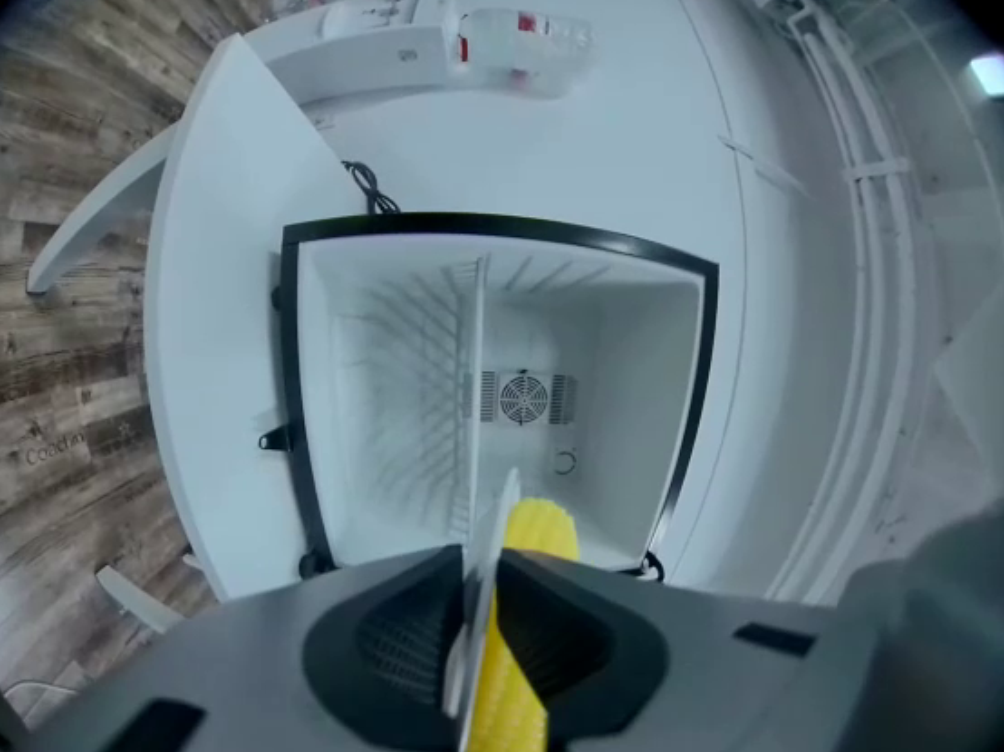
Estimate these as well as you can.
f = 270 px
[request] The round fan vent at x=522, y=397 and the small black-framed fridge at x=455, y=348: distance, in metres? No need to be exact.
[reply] 0.14 metres
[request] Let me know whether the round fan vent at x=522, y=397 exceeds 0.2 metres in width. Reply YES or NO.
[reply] NO
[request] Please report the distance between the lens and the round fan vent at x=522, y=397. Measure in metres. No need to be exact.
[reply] 0.47 metres
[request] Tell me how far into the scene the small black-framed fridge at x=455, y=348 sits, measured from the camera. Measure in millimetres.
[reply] 446 millimetres
